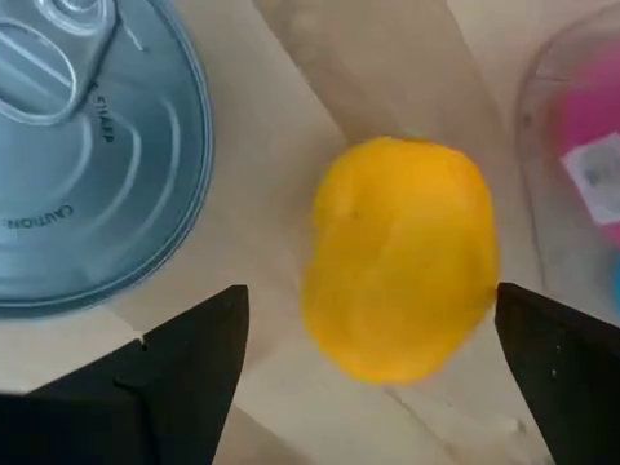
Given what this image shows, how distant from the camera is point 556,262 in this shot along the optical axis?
172mm

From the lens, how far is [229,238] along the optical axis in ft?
0.456

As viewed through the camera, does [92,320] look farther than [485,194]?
Yes

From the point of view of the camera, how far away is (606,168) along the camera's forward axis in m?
0.126

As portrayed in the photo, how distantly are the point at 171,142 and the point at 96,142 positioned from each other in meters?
0.015

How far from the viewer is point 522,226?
161 mm

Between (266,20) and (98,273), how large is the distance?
0.260 feet

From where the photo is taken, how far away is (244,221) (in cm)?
13.8

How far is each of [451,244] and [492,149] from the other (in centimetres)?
6.7

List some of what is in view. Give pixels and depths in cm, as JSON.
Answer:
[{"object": "yellow fruit", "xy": [403, 258], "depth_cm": 9.5}, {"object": "tin can", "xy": [49, 154], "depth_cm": 9.1}]

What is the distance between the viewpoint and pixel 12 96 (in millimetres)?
86

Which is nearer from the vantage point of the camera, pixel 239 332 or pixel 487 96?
pixel 239 332

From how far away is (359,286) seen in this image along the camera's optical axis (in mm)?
98

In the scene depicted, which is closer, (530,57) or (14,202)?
(14,202)

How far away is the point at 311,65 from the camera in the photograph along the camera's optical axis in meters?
0.123

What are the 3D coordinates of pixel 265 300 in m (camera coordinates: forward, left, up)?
(0.151, 0.016, -0.024)

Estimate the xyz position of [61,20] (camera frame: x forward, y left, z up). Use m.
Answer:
(0.083, 0.048, 0.041)

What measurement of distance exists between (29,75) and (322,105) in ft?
0.240
